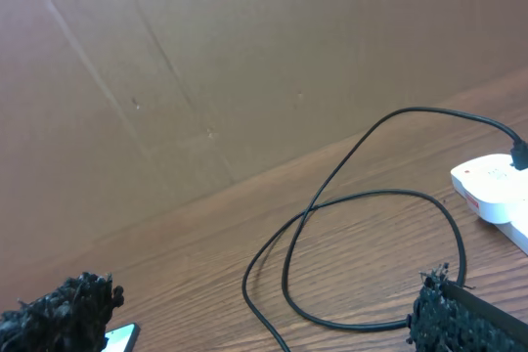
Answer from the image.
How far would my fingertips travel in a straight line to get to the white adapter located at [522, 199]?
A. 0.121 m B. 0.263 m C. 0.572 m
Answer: B
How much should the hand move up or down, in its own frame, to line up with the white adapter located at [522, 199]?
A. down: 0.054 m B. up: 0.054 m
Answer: A
